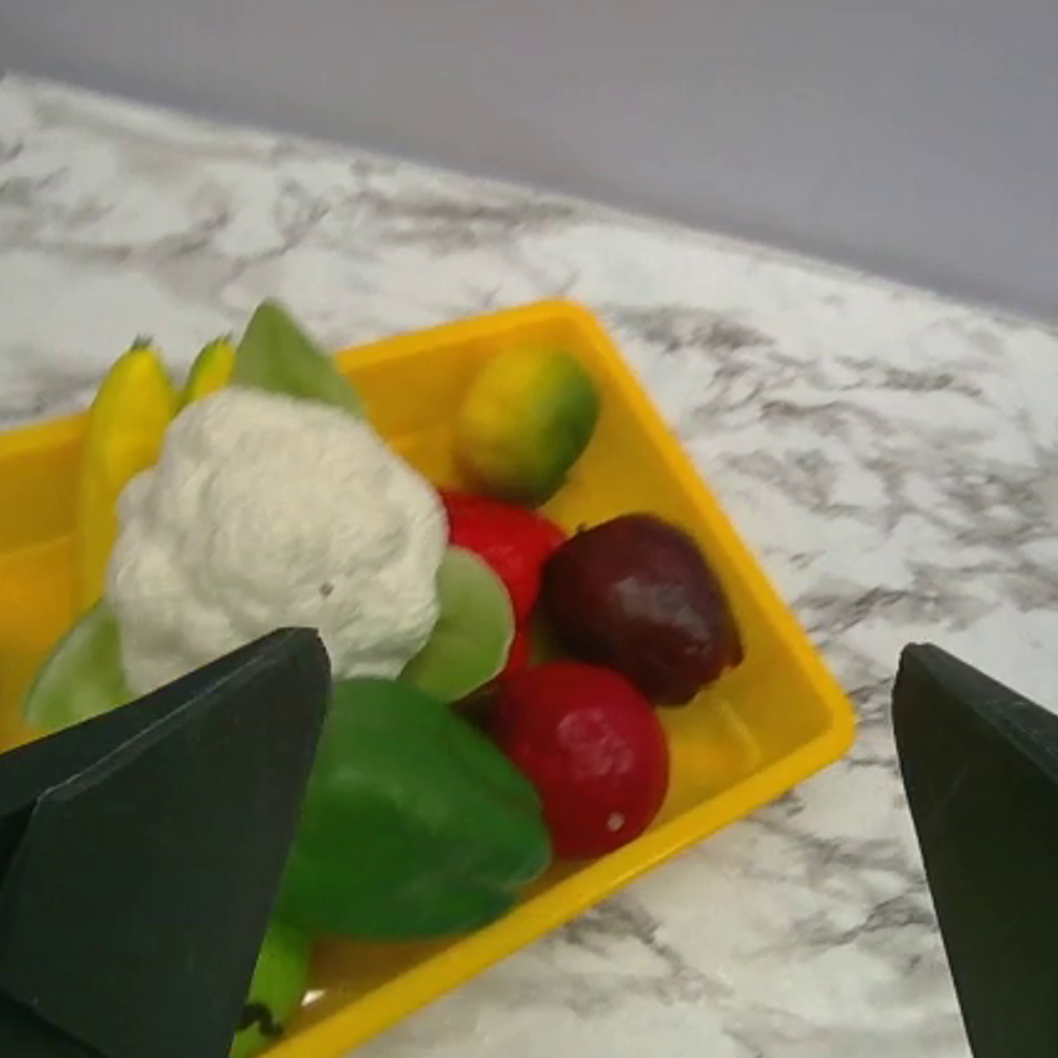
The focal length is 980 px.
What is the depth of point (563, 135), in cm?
55.9
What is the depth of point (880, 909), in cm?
42.6
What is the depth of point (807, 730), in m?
0.41
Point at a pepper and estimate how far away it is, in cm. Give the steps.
Location: (421, 840)
Opposite edges: (398, 938), (456, 717)
Span in pixels = √((456 − 398)² + (938 − 717)²) = 228 px
Real span ≈ 6.7 cm
Distance = focal length × real span ÷ span in pixels = 980 × 6.7 ÷ 228 = 28.8 cm
